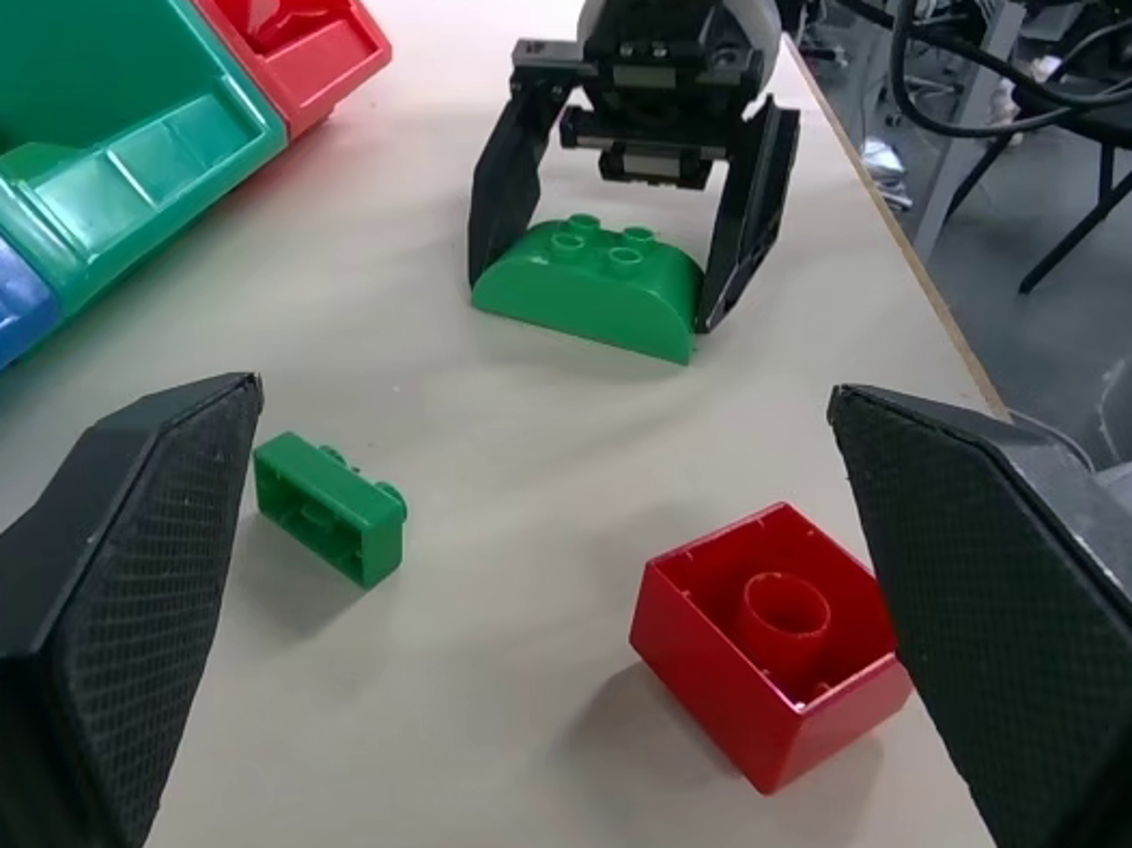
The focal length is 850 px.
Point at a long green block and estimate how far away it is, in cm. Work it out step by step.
Position in the image: (586, 280)
Opposite edges: (504, 254), (695, 305)
Apparent span = √((695 - 504)² + (305 - 254)²) = 198 px
Physical span ≈ 5.3 cm
Depth = focal length × physical span / apparent span = 850 × 5.3 / 198 = 22.8 cm
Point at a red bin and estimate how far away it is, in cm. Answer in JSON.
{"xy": [308, 16], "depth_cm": 34.7}
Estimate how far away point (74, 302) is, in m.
0.183
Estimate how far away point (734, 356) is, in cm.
23.2
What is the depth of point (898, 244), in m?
0.299
